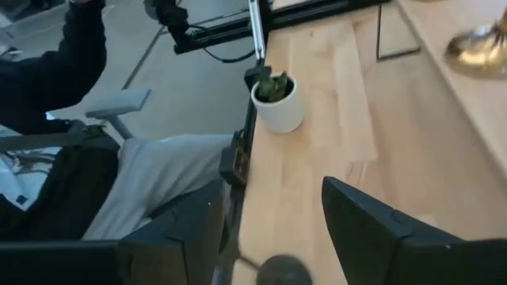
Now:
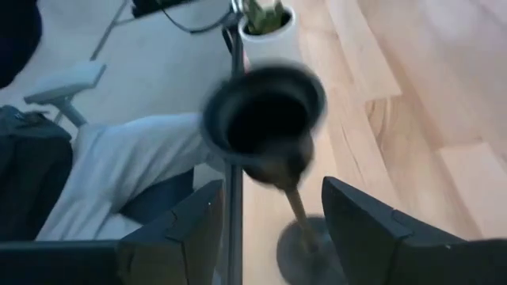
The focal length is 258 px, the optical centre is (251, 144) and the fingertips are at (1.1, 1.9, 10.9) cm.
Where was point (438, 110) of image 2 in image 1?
[402, 179]
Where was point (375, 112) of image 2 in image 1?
[352, 172]
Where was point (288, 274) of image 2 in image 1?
out of view
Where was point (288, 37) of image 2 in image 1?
[290, 101]
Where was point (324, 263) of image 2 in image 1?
out of view
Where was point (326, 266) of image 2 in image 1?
out of view
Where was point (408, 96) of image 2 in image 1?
[382, 162]
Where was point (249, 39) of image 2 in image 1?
[258, 103]
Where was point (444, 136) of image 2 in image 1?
[400, 202]
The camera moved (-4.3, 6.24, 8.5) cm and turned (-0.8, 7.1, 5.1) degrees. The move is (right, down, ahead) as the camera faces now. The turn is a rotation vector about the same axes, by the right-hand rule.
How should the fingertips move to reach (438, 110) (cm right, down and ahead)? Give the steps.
In image 1: (402, 179)
Lens distortion: small
Without the rotation = (402, 179) rotated by (0.8, -7.1, -5.1) degrees = (364, 162)
Parallax in x = 364 − 438 = -74 px
Pixels from centre = 364 − 251 = 113 px
Depth = (focal length × move right − pixels from centre × move ahead) / parallax = (258 × (-4.3) − 113 × 8.5) / (-74) = (-1109.4 − 960.5) / (-74) = -2069.9 / (-74) = 28.0 cm
Right of the camera ≈ 20.6 cm
Down from the camera ≈ -3.8 cm
Offset = (right, down, depth) − fingertips = (20.6, -3.8, 28.0) − (1.1, 1.9, 10.9) = (19.5, -5.7, 17.1) cm
Would the fingertips close on that exact spot? no
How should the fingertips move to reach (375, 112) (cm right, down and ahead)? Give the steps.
In image 1: (352, 172)
Lens distortion: small
Without the rotation = (352, 172) rotated by (0.8, -7.1, -5.1) degrees = (318, 160)
Parallax in x = 318 − 375 = -57 px
Pixels from centre = 318 − 251 = 67 px
Depth = (focal length × move right − pixels from centre × move ahead) / parallax = (258 × (-4.3) − 67 × 8.5) / (-57) = (-1109.4 − 569.5) / (-57) = -1678.9 / (-57) = 29.5 cm
Right of the camera = (x − centre x) × depth / focal length = (375 − 251) × 29.5 / 258 = 14.2 cm
Down from the camera = (y − centre y) × depth / focal length = (112 − 144) × 29.5 / 258 = -3.7 cm
Offset = (right, down, depth) − fingertips = (14.2, -3.7, 29.5) − (1.1, 1.9, 10.9) = (13.1, -5.6, 18.6) cm
Would the fingertips close on that exact spot? no
